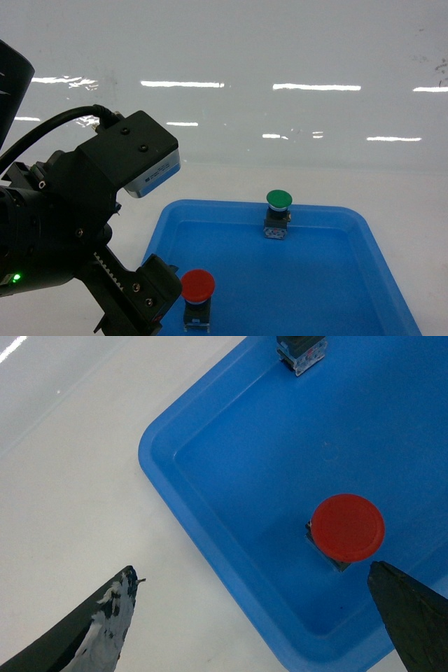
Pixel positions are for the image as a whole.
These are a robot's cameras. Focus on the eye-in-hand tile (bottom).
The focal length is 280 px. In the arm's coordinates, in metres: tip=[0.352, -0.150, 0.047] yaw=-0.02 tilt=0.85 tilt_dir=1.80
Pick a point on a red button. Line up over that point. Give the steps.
Red button: at (347, 527)
Where the gripper would land: (291, 582)
Gap right in the picture ≈ 0.039 m
Gap up in the picture ≈ 0.026 m
Picture right, in the arm's axes = (cos(yaw), sin(yaw)) = (cos(-0.02), sin(-0.02)) = (1.000, -0.020)
Picture up, in the arm's axes = (-sin(yaw), cos(yaw)) = (0.020, 1.000)
Move = gap right · picture right + gap up · picture up = 0.039 · (1.000, -0.020) + 0.026 · (0.020, 1.000) = (0.040, 0.025) m
Goal = tip + move = (0.352, -0.150) + (0.040, 0.025) = (0.392, -0.125) m
Length of the move = √(0.040² + 0.025²) = 0.047 m
Lined up already (within 0.02 m)? 0.047 ≥ 0.02, so no
